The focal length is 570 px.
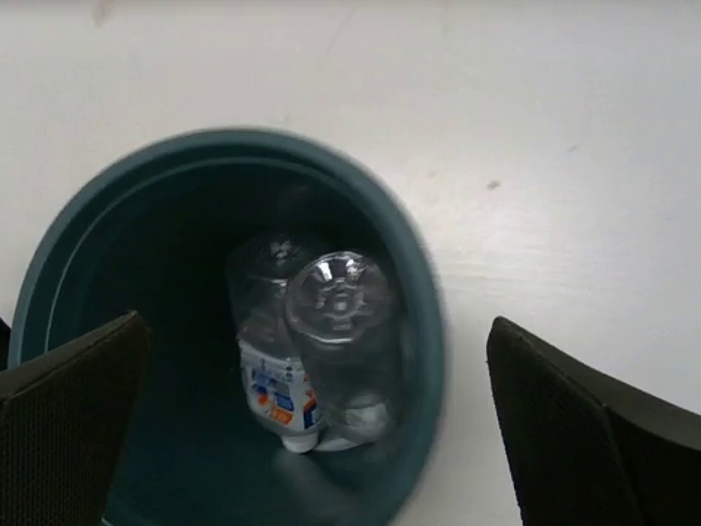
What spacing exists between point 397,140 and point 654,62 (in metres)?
0.233

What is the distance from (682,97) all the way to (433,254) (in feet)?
0.824

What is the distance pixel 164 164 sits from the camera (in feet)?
0.991

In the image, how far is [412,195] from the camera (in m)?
0.522

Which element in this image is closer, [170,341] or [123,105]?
[170,341]

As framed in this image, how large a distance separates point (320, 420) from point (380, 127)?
0.275 m

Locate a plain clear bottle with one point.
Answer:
(346, 323)

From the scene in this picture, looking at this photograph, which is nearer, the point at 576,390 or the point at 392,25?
the point at 576,390

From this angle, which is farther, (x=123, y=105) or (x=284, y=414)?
(x=123, y=105)

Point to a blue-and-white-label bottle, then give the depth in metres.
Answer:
(269, 396), 0.415 metres

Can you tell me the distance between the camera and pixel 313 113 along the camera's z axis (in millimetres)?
557

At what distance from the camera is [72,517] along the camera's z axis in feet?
0.359

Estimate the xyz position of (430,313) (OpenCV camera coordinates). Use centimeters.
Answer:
(3.6, 2.3, 26.1)

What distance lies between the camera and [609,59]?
50.9 cm

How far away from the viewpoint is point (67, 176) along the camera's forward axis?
23.73 inches

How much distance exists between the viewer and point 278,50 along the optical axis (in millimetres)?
578

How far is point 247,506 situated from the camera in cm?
34.1

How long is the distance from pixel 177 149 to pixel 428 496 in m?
0.346

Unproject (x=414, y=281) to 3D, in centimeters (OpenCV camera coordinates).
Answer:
(2.9, 0.8, 26.4)
